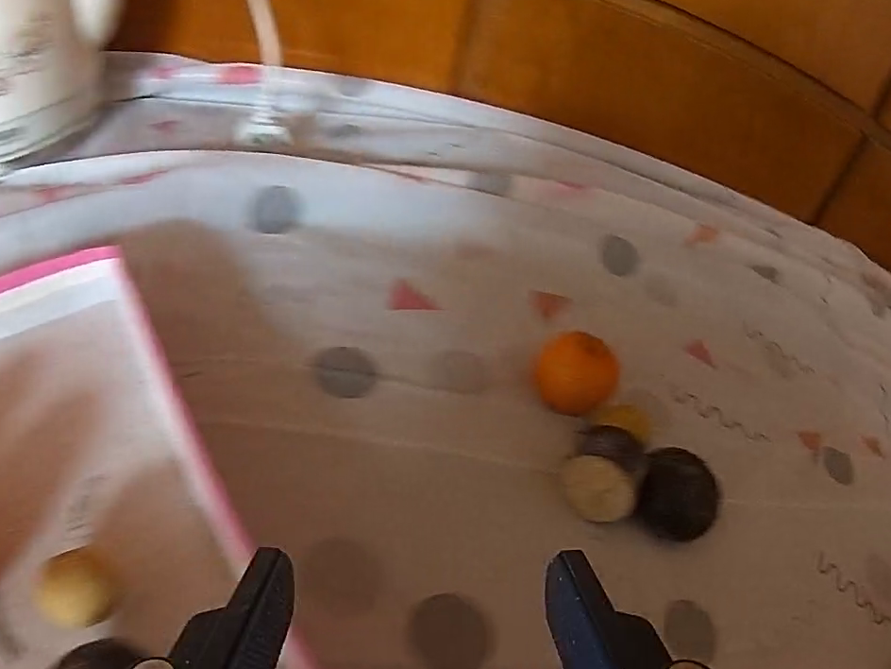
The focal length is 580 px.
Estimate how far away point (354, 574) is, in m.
0.195
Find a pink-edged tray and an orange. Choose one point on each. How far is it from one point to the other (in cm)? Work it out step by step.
Pink-edged tray: at (25, 400), depth: about 20.5 cm
Orange: at (576, 374), depth: about 25.1 cm
Offset in the image plane: about 23.6 cm
Depth offset = 25.1 - 20.5 = 4.6 cm
Total distance = sqrt(offset in the image plane^2 + depth offset^2) = sqrt(23.6^2 + 4.6^2) = 24.0 cm
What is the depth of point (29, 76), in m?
0.270
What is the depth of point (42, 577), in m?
0.148
